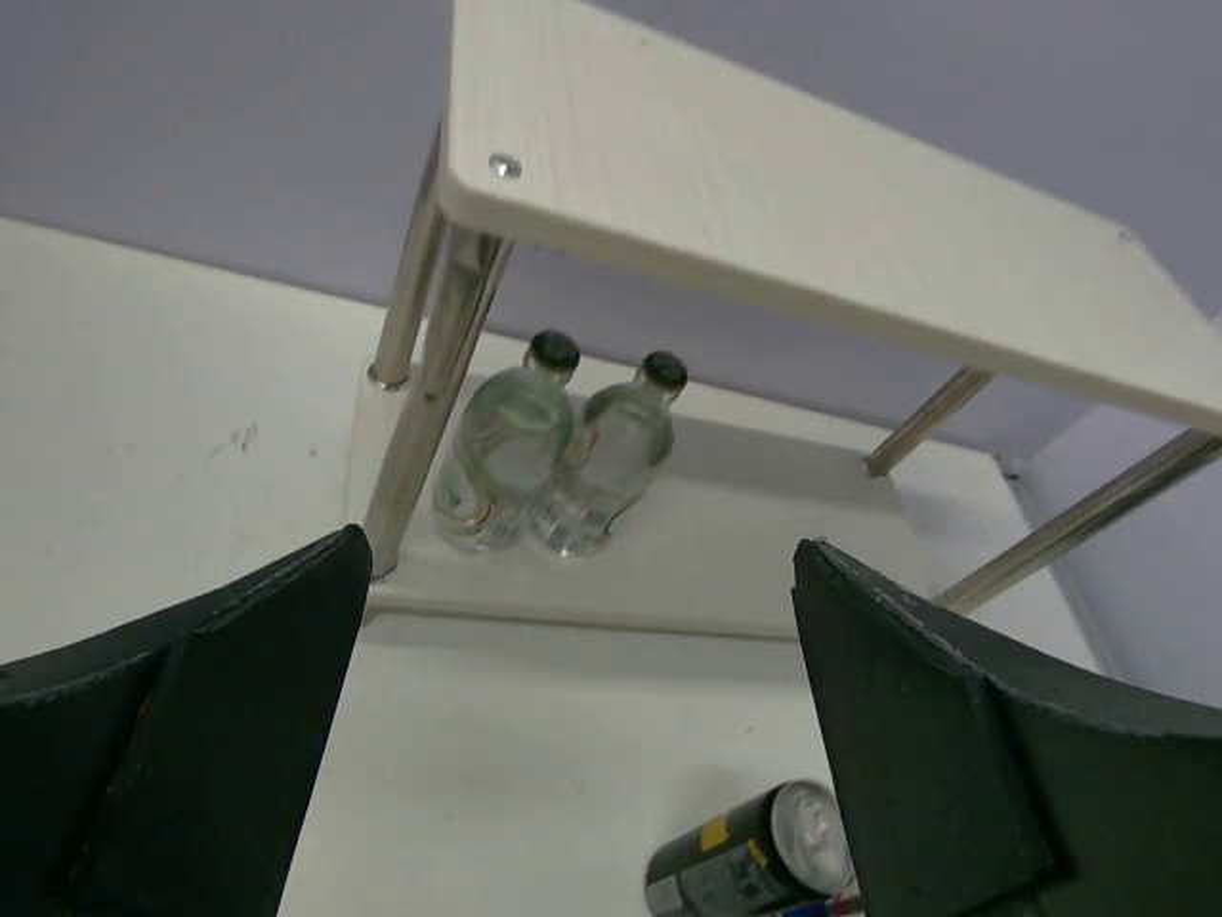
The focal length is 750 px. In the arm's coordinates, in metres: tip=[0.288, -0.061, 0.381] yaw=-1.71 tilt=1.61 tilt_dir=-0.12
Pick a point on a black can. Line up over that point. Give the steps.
Black can: pixel (774, 854)
Spot straight below the gripper: (328, 911)
Gap right in the image ≈ 0.193 m
Gap up in the image ≈ 0.019 m
Image right, in the arm's axes = (cos(yaw), sin(yaw)) = (cos(-1.71), sin(-1.71)) = (-0.139, -0.990)
Image up, in the arm's axes = (-sin(yaw), cos(yaw)) = (0.990, -0.139)
Move = gap right × image right + gap up × image up = 0.193 × (-0.139, -0.990) + 0.019 × (0.990, -0.139) = (-0.008, -0.194) m
Target = tip + move = (0.288, -0.061) + (-0.008, -0.194) = (0.280, -0.255) m
Distance to move = √((-0.008)² + (-0.194)²) = 0.194 m
Lined up before moving (within 0.02 m)? 0.194 ≥ 0.02, so no
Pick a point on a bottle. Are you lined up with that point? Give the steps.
Bottle: pixel (516, 428)
Spot straight below the gripper: (328, 911)
Gap right in the image ≈ 0.023 m
Gap up in the image ≈ 0.204 m
Image right, in the arm's axes = (cos(yaw), sin(yaw)) = (cos(-1.71), sin(-1.71)) = (-0.139, -0.990)
Image up, in the arm's axes = (-sin(yaw), cos(yaw)) = (0.990, -0.139)
Move = gap right × image right + gap up × image up = 0.023 × (-0.139, -0.990) + 0.204 × (0.990, -0.139) = (0.199, -0.051) m
Target = tip + move = (0.288, -0.061) + (0.199, -0.051) = (0.487, -0.112) m
Distance to move = √(0.199² + (-0.051)²) = 0.205 m
Lined up (within 0.02 m)? 0.205 ≥ 0.02, so no
